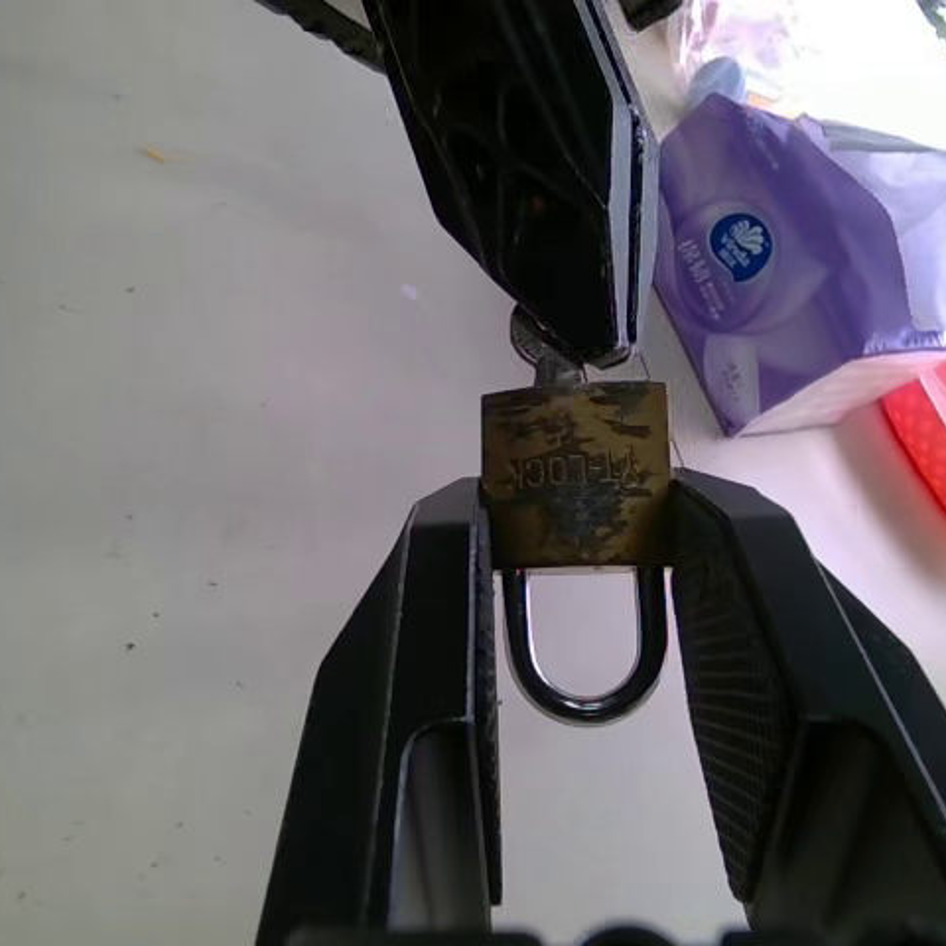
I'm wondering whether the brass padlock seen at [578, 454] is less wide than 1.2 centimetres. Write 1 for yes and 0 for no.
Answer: 0
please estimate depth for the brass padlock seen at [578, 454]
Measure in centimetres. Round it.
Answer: 10
